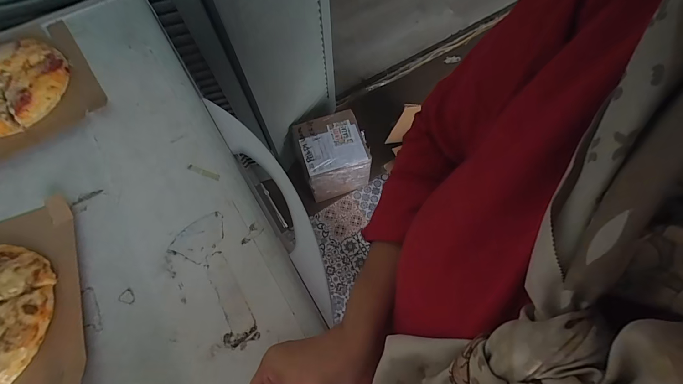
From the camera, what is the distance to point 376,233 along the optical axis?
0.30 meters

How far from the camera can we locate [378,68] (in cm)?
178.3

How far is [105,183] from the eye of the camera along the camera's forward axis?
38.8cm

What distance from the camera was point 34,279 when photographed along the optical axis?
329mm

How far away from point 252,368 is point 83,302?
0.604 ft

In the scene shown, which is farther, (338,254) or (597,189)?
(338,254)

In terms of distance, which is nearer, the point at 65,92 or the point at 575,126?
the point at 575,126

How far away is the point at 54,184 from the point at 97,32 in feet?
0.78

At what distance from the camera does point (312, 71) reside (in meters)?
1.15

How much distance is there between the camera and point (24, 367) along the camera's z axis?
0.31 meters

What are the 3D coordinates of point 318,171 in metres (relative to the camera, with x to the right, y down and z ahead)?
(-0.077, -0.069, 1.117)

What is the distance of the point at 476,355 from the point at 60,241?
16.37 inches

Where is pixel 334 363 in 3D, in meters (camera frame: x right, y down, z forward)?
(-0.005, 0.123, 0.239)

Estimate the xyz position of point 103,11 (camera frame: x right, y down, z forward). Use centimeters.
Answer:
(-34.4, -26.1, 48.4)

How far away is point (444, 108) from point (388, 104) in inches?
55.91

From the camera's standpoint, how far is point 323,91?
1260mm

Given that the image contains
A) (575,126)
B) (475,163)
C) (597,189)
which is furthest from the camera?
(475,163)

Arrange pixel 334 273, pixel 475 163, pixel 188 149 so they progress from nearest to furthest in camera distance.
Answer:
pixel 475 163 < pixel 188 149 < pixel 334 273

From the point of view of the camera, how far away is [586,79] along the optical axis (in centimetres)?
15.3

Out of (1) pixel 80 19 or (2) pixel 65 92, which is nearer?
(2) pixel 65 92

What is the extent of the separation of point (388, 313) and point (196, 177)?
267mm

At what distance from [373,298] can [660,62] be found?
8.41 inches

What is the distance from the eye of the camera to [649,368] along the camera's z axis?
10.5cm
